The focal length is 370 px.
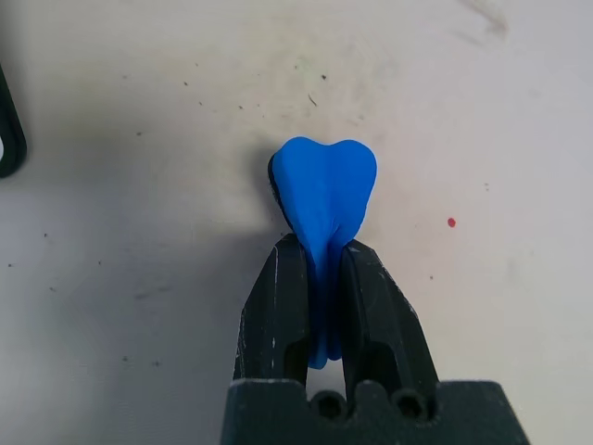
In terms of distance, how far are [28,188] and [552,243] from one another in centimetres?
17.8

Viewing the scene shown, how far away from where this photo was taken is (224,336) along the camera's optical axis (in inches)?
4.38

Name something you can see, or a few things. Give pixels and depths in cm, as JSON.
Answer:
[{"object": "eraser", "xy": [324, 190], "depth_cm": 11.0}]

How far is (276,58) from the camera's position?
0.429ft

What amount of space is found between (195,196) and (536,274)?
12.1 centimetres

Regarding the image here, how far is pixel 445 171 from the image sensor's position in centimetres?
13.0

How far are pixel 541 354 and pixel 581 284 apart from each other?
0.030 metres

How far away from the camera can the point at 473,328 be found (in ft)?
0.403

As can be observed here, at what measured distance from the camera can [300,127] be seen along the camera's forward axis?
128mm

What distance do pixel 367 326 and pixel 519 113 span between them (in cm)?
11.1

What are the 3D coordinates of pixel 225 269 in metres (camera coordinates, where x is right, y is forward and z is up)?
(-0.021, 0.115, -0.015)

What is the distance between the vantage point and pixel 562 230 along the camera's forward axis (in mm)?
131

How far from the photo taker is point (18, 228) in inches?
4.38

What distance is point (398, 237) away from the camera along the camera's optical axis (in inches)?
4.97

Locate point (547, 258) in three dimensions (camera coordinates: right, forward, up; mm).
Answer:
(91, 129, -13)
